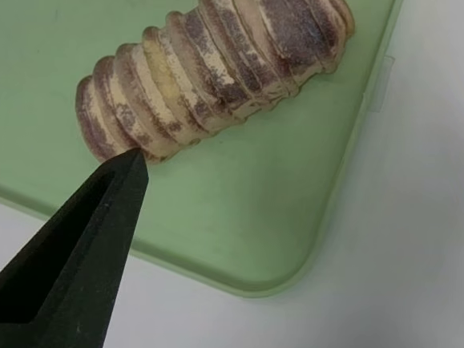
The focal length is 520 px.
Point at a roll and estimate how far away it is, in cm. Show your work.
Position in the image: (214, 56)
Edges: (179, 12), (244, 121)
Size in the image = √((244 - 179)² + (121 - 12)²) = 127 px
Physical size ≈ 6.4 cm
Depth = focal length × physical size / size in the image = 520 × 6.4 / 127 = 26.2 cm
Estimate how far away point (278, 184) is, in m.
0.271
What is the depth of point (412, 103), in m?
0.263
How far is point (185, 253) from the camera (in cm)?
27.8
